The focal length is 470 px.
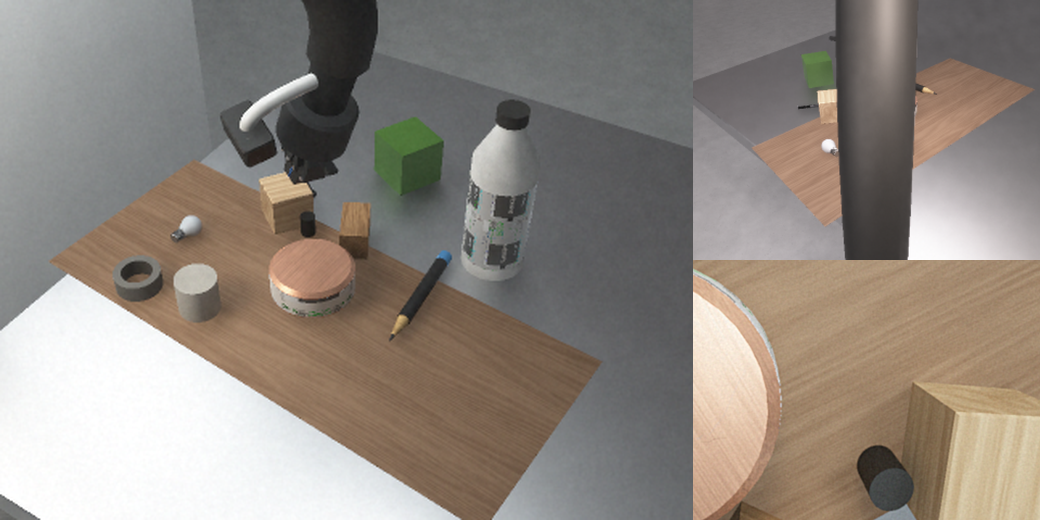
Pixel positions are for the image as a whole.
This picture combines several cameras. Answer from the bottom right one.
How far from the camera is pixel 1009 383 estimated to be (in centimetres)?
19.1

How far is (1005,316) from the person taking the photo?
0.604ft

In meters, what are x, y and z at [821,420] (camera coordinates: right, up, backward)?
(-0.017, -0.011, -0.178)

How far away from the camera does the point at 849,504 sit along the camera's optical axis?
18.8cm

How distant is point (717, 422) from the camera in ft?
0.44

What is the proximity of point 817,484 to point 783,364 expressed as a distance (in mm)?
49

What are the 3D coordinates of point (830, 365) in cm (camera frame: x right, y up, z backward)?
(-1.3, 0.9, -17.4)

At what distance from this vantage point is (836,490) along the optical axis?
0.19m

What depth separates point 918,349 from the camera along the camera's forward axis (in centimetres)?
18.0

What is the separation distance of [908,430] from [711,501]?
0.08 metres

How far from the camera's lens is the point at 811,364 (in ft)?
0.56

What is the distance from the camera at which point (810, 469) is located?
182 millimetres

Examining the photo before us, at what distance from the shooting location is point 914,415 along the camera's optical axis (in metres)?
0.18

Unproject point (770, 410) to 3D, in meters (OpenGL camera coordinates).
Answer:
(-0.028, -0.006, -0.138)
